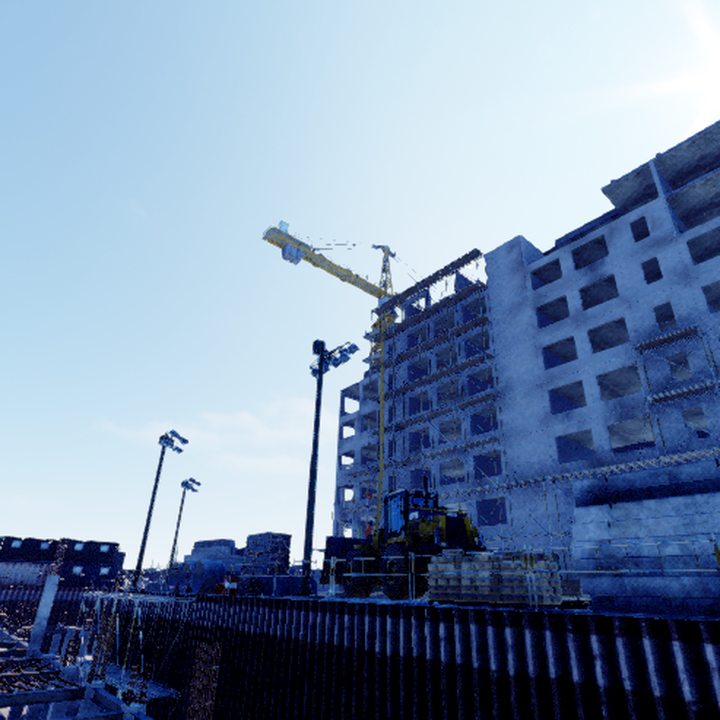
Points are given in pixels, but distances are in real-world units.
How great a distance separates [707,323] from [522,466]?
16509mm

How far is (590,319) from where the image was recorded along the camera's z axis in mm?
37415

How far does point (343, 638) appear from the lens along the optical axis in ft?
48.2

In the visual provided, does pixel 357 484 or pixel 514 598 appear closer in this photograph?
pixel 514 598

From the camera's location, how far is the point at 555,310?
43031mm

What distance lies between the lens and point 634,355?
32088 mm

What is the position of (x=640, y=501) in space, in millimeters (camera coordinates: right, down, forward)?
(6107, 3102, 9960)

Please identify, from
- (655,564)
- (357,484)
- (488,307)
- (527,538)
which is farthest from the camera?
(357,484)

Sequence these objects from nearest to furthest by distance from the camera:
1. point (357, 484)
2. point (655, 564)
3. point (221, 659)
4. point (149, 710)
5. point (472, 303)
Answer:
point (655, 564) < point (221, 659) < point (149, 710) < point (472, 303) < point (357, 484)

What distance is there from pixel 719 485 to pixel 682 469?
0.71m

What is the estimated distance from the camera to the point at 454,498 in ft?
138

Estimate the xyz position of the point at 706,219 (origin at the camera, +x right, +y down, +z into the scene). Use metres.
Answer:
(28.11, -11.28, 37.78)

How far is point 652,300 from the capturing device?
3411 cm

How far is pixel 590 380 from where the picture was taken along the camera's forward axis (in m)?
35.8

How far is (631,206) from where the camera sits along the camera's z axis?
1658 inches

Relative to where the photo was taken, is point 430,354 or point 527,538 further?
point 430,354

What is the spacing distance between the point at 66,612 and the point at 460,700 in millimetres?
50191

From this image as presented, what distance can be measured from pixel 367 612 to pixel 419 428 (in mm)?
34806

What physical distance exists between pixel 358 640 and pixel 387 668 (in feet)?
4.83

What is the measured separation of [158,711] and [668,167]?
50.6m

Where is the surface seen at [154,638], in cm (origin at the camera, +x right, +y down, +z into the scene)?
(-1135, 1547, 2554)

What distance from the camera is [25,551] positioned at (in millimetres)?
54994

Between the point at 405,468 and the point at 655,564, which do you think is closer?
the point at 655,564
